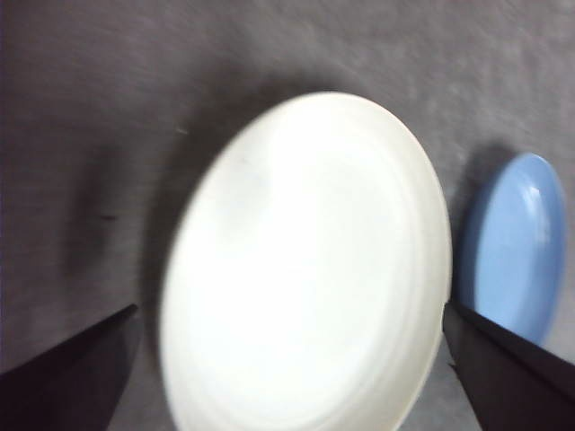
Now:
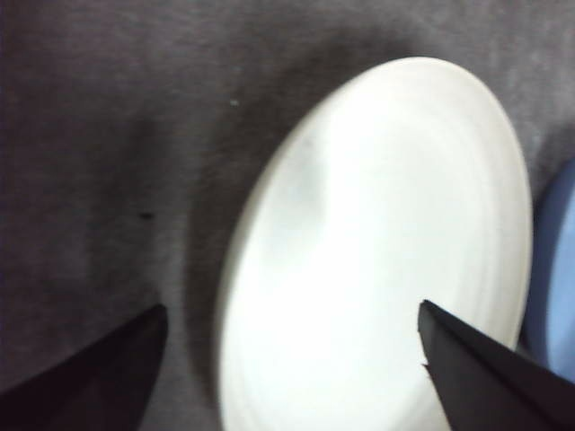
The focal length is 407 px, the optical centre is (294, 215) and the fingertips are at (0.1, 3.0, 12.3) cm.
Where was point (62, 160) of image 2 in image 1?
[41, 173]
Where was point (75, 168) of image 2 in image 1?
[52, 179]
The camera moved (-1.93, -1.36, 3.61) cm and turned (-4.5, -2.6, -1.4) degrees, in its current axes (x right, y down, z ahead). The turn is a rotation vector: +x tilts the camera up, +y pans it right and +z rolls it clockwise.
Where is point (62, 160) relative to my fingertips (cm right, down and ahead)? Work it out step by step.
Same point in image 1: (41, 173)
Lens distortion: small
Without the rotation = (41, 173) rotated by (4.5, 2.6, 1.4) degrees = (65, 136)
Disparity in y = 136 - 160 = -24 px
Pixels from centre = 136 - 215 = -79 px
Depth = (focal length × move down - pixels from centre × move ahead) / disparity = (407 × (-1.36) - (-79) × 3.61) / (-24) = (-553.52 - (-285.19)) / (-24) = -268.33 / (-24) = 11.2 cm
Right of the camera = (x - centre x) × depth / focal length = (62 - 294) × 11.2 / 407 = -6.4 cm
Down from the camera = (y - centre y) × depth / focal length = (160 - 215) × 11.2 / 407 = -1.5 cm
From the fingertips = (right, down, depth) - fingertips = (-6.4, -1.5, 11.2) - (0.1, 3.0, 12.3) = (-6.5, -4.5, -1.1) cm
Would closing now pinch that exact spot? no
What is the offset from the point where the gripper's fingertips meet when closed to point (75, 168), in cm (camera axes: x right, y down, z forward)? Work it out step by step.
Same point in image 1: (52, 179)
Lens distortion: small
Without the rotation = (52, 179) rotated by (4.5, 2.6, 1.4) degrees = (75, 142)
Disparity in y = 142 - 168 = -26 px
Pixels from centre = 142 - 215 = -73 px
Depth = (focal length × move down - pixels from centre × move ahead) / disparity = (407 × (-1.36) - (-73) × 3.61) / (-26) = (-553.52 - (-263.53)) / (-26) = -289.99 / (-26) = 11.2 cm
Right of the camera = (x - centre x) × depth / focal length = (75 - 294) × 11.2 / 407 = -6.0 cm
Down from the camera = (y - centre y) × depth / focal length = (168 - 215) × 11.2 / 407 = -1.3 cm
From the fingertips = (right, down, depth) - fingertips = (-6.0, -1.3, 11.2) - (0.1, 3.0, 12.3) = (-6.1, -4.3, -1.1) cm
Would closing now pinch that exact spot? no
